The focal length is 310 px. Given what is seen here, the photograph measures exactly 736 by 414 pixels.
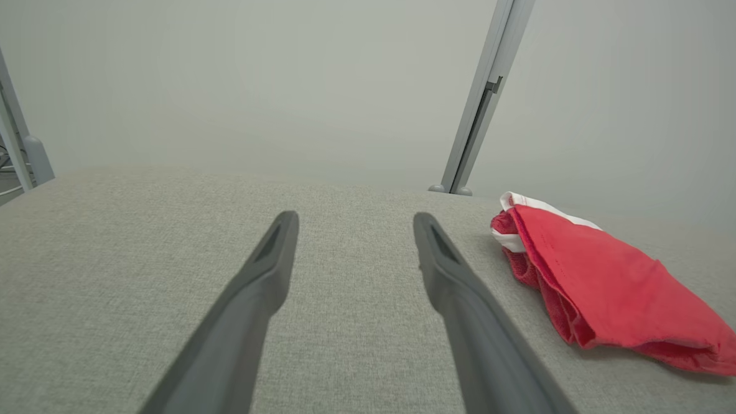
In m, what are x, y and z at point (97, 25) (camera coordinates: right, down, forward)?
(-0.532, -0.358, 0.556)

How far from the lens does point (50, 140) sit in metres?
0.681

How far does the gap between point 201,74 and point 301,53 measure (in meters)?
0.215

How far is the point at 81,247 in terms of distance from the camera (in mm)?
250

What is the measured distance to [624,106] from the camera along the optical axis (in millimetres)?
650

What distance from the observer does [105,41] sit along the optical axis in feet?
1.874

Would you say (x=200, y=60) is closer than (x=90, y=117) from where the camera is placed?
Yes

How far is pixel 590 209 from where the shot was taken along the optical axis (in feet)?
2.602

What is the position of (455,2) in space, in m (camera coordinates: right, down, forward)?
(0.163, -0.381, 0.549)

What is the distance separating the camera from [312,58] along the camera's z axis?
59.8 cm

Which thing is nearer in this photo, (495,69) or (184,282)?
(184,282)

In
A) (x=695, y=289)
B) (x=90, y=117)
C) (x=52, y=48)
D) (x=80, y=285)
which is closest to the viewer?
(x=80, y=285)

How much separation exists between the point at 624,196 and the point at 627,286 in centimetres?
70.5

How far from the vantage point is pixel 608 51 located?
592mm

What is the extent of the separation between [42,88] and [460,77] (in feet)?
2.977

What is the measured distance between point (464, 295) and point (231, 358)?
0.053 m

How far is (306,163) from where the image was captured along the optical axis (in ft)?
2.354

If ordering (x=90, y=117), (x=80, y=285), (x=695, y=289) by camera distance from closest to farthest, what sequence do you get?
1. (x=80, y=285)
2. (x=695, y=289)
3. (x=90, y=117)

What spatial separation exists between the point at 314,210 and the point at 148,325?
187 mm

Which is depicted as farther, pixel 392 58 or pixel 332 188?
pixel 392 58

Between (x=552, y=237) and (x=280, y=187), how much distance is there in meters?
0.308

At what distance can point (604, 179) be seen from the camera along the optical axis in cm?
74.8

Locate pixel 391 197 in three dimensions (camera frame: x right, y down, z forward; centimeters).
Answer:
(3.1, -1.3, 40.8)
